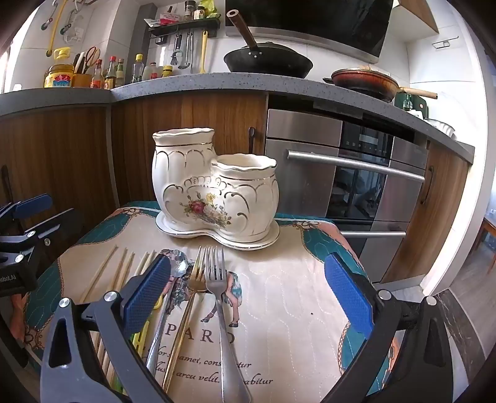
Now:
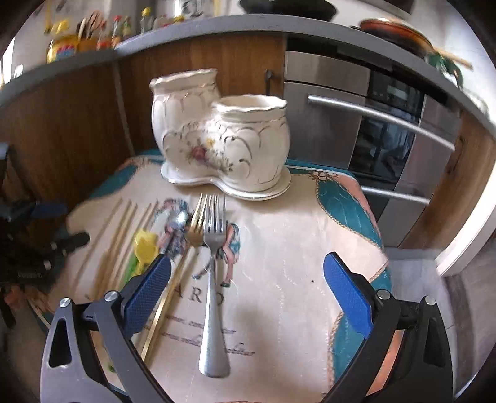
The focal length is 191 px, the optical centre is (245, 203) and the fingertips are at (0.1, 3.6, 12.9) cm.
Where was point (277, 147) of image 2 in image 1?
[270, 201]
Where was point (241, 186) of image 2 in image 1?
[236, 237]
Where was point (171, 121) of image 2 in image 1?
[173, 175]
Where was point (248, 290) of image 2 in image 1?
[256, 327]
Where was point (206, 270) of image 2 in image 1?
[213, 313]
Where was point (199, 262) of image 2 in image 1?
[204, 307]
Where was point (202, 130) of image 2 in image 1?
[202, 186]
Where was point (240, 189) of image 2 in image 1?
[235, 241]
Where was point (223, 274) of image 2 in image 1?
[229, 316]
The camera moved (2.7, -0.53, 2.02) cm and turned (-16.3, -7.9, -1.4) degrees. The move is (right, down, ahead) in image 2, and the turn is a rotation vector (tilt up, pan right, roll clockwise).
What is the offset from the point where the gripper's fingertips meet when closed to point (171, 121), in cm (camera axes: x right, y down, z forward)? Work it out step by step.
In image 1: (173, 175)
Lens distortion: too large to triangulate
Depth by eye ≈ 18.4 cm
Right of the camera ≈ -8.1 cm
Down from the camera ≈ -8.9 cm
Offset = (right, down, depth) - fingertips = (-8.1, -8.9, 18.4) - (0.1, 3.6, 12.9) = (-8.2, -12.5, 5.5) cm
Between the fingers? no
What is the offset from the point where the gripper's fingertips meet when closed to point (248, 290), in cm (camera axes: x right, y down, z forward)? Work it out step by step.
In image 1: (256, 327)
Lens distortion: large, but it mostly cancels out here
With the camera's turn undone = (256, 327) rotated by (16.3, 7.9, 1.4) degrees = (278, 262)
Shift in x = 278 - 248 = 30 px
Pixels from centre = 278 - 245 = 33 px
Depth = (focal length × move right - pixels from centre × move ahead) / shift = (191 × 2.7 - 33 × 2.02) / 30 = (515.7 - 66.66) / 30 = 449.04 / 30 = 15.0 cm
Right of the camera ≈ 0.2 cm
Down from the camera ≈ 7.3 cm
Offset = (right, down, depth) - fingertips = (0.2, 7.3, 15.0) - (0.1, 3.6, 12.9) = (0.1, 3.7, 2.1) cm
Between the fingers? no
